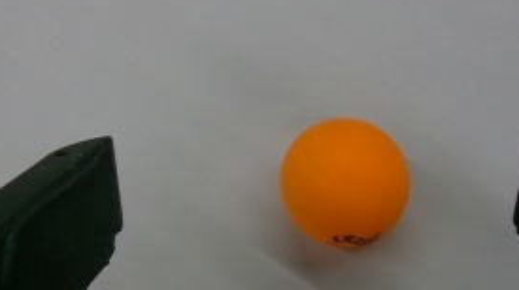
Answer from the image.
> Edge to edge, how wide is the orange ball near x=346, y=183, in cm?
4 cm.
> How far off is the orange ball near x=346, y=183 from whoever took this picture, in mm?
111 mm.
